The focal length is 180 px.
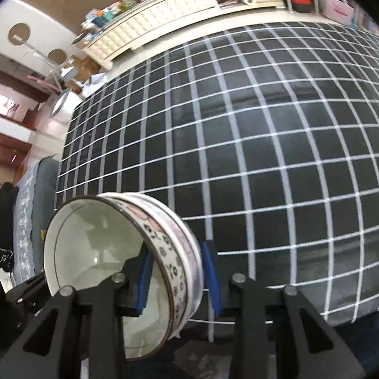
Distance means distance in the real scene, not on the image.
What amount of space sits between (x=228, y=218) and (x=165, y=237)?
5.24 inches

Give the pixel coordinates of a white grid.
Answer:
(264,145)

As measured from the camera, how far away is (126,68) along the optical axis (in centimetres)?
116.5

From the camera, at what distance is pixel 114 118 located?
0.347m

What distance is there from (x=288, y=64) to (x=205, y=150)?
0.743 feet

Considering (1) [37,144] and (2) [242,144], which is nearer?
(2) [242,144]

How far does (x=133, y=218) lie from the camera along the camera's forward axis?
86mm

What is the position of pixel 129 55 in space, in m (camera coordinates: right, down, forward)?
(-0.510, -1.218, 1.210)

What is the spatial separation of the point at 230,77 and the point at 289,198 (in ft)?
0.711

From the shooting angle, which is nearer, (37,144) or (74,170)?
(74,170)

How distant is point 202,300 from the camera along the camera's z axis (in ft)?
0.649

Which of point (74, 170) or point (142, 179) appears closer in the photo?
point (142, 179)

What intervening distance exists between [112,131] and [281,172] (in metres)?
0.324

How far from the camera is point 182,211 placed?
0.239m

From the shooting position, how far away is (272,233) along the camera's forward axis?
188mm

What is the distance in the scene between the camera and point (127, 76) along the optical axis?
1.231 ft

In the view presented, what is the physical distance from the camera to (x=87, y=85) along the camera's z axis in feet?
4.031

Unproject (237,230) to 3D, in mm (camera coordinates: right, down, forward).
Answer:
(58, 49, 206)
